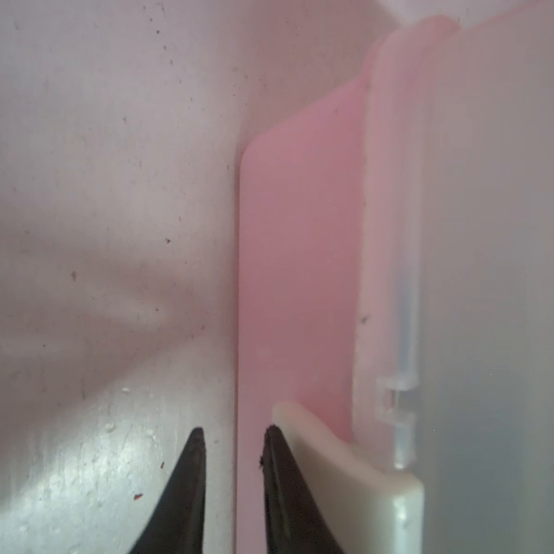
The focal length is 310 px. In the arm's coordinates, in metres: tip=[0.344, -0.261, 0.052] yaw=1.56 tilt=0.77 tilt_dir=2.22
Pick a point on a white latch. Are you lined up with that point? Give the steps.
White latch: at (338, 460)
Where the gripper would land if lowered vertically: (168, 404)
Gap right in the picture ~ 0.014 m
Gap up in the picture ~ 0.006 m (measured parallel to the ground, though from here the point appears below the landing spot)
Picture right, in the arm's axes = (cos(yaw), sin(yaw)) = (cos(1.56), sin(1.56)) = (0.011, 1.000)
Picture up, in the arm's axes = (-sin(yaw), cos(yaw)) = (-1.000, 0.011)
Move = gap right * picture right + gap up * picture up = 0.014 * (0.011, 1.000) + 0.006 * (-1.000, 0.011) = (-0.006, 0.014) m
New position = tip + move = (0.344, -0.261) + (-0.006, 0.014) = (0.338, -0.247) m
Distance to move = sqrt((-0.006)**2 + 0.014**2) = 0.015 m
Lined up (within 0.02 m)? 0.015 < 0.02, so yes
